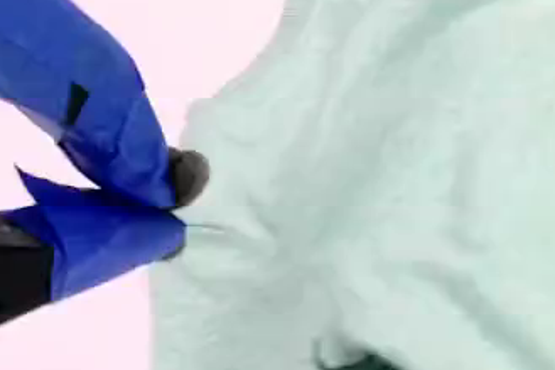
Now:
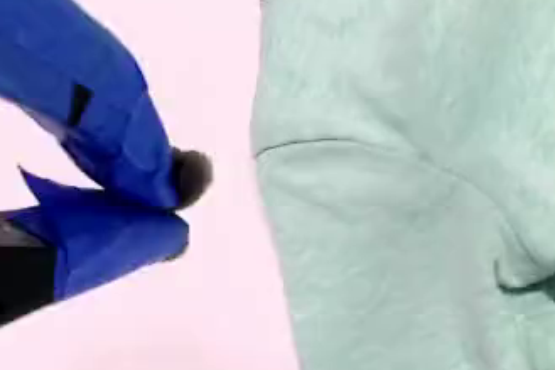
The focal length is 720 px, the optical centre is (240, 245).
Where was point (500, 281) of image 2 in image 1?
[319, 361]
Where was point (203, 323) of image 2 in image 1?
out of view
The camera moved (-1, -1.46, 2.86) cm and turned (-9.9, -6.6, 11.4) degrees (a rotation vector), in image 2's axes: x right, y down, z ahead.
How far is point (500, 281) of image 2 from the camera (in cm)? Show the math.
In image 1: (319, 361)
Lens distortion: too large to triangulate
Depth by eye ~ 15.5 cm
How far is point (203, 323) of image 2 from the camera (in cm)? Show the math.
In image 1: out of view, so can't triangulate
Depth by eye ~ 20.4 cm
